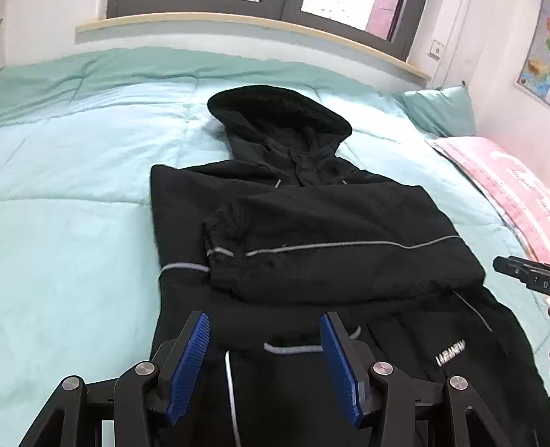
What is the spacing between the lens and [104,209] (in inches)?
10.56

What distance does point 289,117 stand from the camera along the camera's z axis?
0.482 meters

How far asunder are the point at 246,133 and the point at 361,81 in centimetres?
69.1

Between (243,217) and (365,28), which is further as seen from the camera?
(365,28)

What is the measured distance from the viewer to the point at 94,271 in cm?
21.0

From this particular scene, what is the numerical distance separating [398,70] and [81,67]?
1.095 m

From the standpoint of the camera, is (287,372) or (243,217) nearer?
(287,372)

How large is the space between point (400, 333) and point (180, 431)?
0.736ft

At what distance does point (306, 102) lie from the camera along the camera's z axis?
0.467 meters

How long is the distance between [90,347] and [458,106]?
3.784 ft

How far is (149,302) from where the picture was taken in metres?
0.207

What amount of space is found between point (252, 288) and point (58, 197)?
0.280 metres

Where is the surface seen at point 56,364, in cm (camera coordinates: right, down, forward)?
(-17.7, 11.0, 13.6)

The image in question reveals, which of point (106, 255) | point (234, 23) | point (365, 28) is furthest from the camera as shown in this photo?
point (365, 28)

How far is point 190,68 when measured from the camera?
62.7 centimetres

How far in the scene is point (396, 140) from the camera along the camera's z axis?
0.682 m

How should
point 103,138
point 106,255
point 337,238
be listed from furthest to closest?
point 103,138 → point 337,238 → point 106,255

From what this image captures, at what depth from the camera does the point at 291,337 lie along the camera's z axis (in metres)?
0.206

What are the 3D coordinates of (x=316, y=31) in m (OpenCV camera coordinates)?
(0.139, -0.625, 0.686)

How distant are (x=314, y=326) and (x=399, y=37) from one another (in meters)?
1.203

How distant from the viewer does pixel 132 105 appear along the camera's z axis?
468mm

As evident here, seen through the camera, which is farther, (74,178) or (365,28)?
(365,28)

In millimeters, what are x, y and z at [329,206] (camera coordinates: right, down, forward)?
(66, -21, 317)
